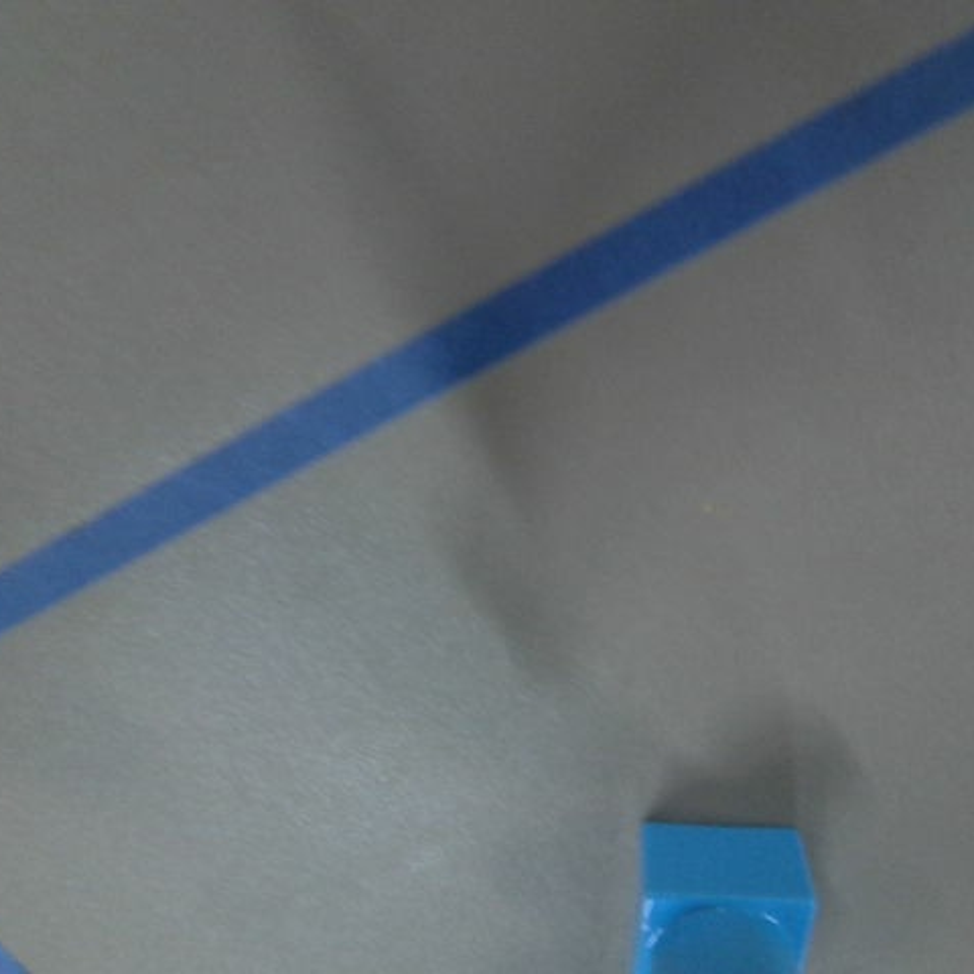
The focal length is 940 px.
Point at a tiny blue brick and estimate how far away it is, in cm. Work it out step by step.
Location: (729, 901)
Endpoints: (642, 898), (814, 898)
Span in the image = 814 - 642 = 172 px
Physical span: about 3.2 cm
Distance = focal length * physical span / span in the image = 940 * 3.2 / 172 = 17.5 cm
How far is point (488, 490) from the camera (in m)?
0.161
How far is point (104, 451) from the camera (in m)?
0.157
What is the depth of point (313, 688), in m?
0.177
